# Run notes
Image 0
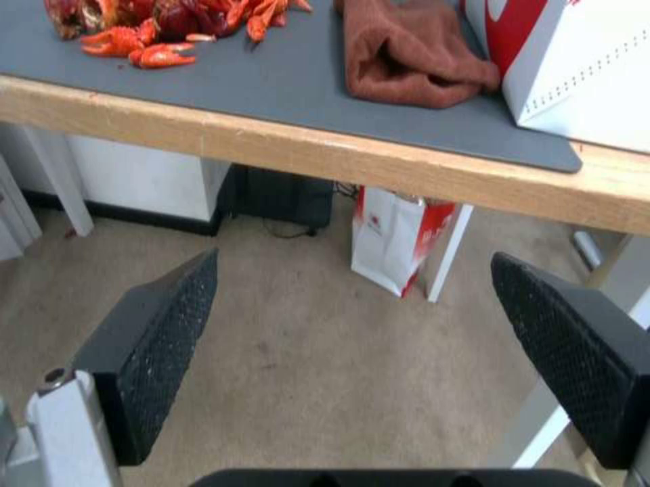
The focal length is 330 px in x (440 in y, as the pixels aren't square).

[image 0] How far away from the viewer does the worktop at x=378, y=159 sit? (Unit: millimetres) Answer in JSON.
{"result_mm": 225}
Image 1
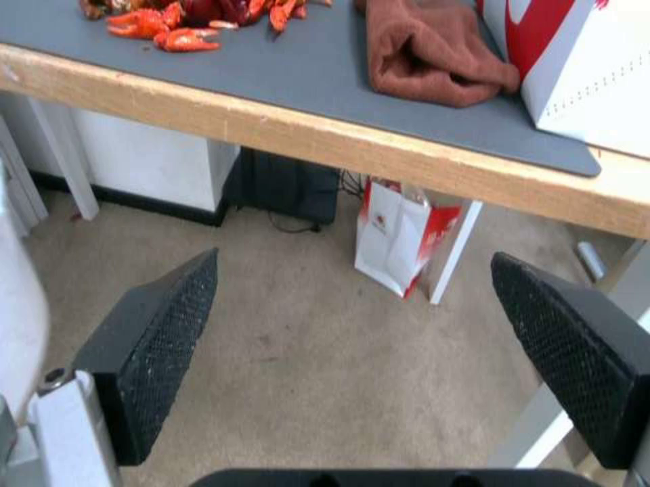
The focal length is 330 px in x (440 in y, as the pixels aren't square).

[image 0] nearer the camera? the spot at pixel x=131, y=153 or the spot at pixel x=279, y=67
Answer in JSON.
{"result": "spot at pixel x=279, y=67"}
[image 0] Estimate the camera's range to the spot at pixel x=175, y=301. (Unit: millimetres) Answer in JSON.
{"result_mm": 85}
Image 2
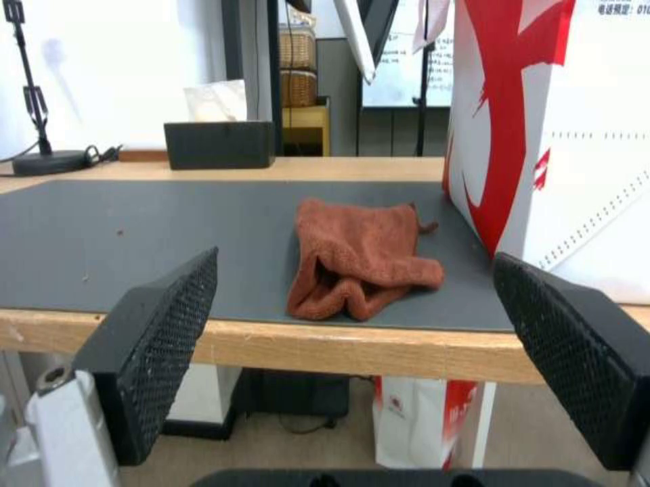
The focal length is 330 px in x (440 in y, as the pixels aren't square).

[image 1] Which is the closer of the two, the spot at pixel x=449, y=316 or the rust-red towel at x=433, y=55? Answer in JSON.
{"result": "rust-red towel at x=433, y=55"}
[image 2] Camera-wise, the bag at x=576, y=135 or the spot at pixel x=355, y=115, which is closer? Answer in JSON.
{"result": "bag at x=576, y=135"}
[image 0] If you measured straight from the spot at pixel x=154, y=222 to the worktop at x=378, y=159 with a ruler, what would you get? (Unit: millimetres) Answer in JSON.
{"result_mm": 1233}
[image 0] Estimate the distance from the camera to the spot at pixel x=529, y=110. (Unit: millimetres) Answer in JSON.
{"result_mm": 248}
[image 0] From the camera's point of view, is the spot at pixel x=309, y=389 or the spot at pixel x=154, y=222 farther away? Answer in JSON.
{"result": "spot at pixel x=154, y=222"}
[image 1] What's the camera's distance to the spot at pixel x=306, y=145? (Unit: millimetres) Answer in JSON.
{"result_mm": 234}
